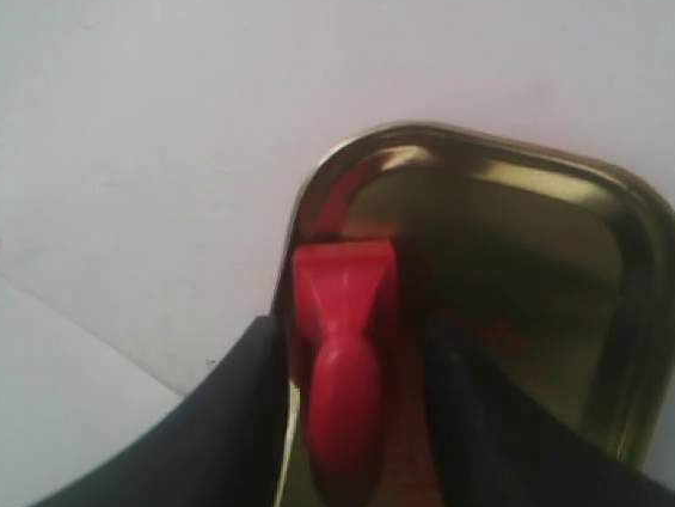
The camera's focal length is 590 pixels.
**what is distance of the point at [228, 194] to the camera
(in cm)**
About 13.8 cm

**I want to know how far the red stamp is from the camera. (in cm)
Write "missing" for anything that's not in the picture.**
About 10.2 cm

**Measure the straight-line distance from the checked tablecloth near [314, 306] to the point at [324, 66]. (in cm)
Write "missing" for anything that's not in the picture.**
missing

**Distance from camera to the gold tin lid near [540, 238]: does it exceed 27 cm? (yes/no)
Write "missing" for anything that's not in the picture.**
No

